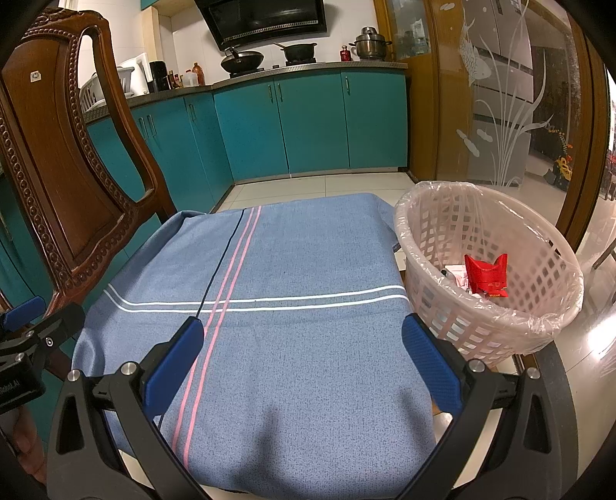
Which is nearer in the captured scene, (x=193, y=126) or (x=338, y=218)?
(x=338, y=218)

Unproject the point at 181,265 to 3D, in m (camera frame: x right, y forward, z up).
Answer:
(-0.193, 0.338, -0.024)

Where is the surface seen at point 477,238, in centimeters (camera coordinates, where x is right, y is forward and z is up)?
(29.5, 32.7, 2.0)

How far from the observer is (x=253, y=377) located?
0.617ft

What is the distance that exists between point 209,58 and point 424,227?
2.163 m

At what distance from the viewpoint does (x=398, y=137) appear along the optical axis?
1.373 m

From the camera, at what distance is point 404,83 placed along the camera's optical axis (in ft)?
3.694

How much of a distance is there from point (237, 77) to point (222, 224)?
1312mm

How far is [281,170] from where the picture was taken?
1588mm

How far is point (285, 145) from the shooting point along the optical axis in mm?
1470

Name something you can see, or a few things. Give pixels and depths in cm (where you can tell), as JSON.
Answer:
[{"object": "crumpled red wrapper", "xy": [486, 275], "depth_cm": 28.5}, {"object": "blue striped cloth", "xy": [293, 315], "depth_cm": 23.8}, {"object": "pink plastic-lined lattice basket", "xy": [431, 304], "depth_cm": 20.8}, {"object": "carved wooden chair", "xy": [66, 185]}]

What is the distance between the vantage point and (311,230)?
13.87 inches

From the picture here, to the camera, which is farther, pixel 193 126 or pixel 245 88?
pixel 245 88

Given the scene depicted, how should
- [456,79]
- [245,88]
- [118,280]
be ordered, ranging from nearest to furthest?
1. [118,280]
2. [456,79]
3. [245,88]

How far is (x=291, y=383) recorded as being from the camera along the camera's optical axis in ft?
0.590

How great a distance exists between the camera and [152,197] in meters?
0.372

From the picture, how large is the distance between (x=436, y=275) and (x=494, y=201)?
9.30 inches

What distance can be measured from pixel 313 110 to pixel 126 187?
115.7cm
